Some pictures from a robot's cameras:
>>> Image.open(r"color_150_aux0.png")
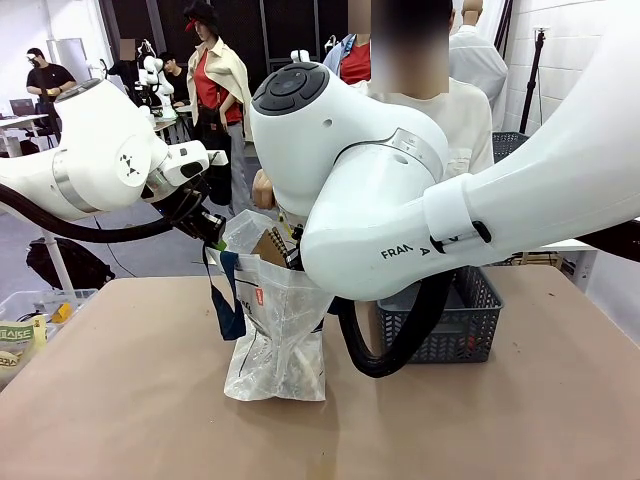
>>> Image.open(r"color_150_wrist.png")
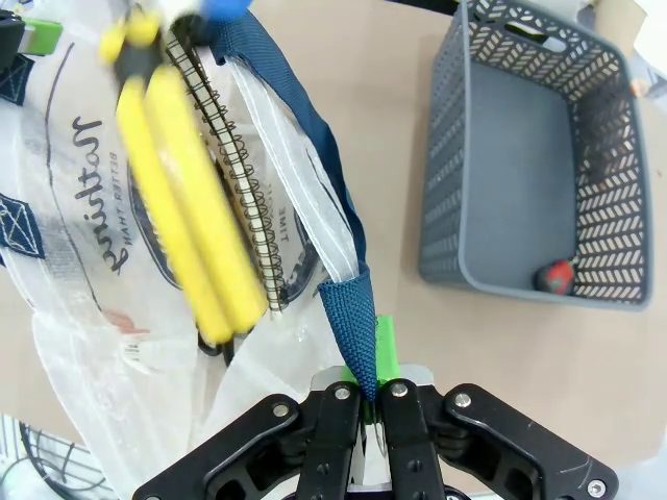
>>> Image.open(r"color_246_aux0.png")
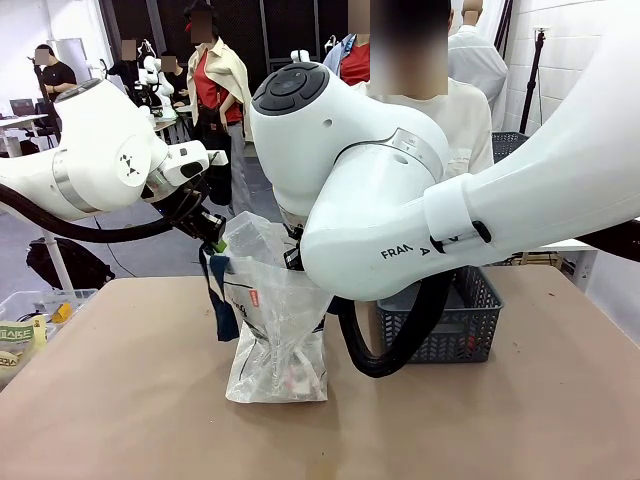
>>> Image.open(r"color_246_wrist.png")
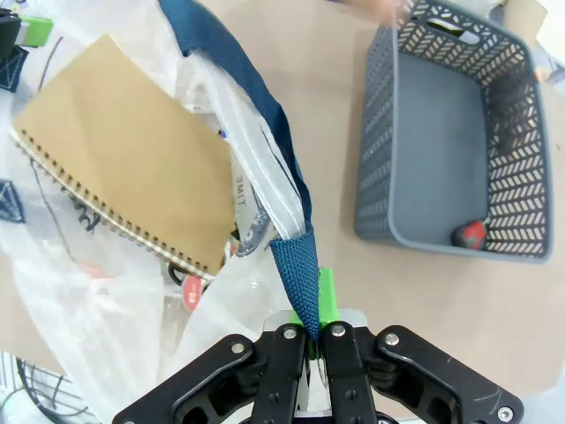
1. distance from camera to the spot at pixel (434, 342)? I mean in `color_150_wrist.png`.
Around 0.368 m.
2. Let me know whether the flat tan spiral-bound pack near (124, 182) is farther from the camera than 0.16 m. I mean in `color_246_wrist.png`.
yes
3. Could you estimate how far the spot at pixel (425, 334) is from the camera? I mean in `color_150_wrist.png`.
About 0.368 m from the camera.
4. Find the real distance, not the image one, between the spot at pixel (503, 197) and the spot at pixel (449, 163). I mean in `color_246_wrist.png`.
About 0.087 m.
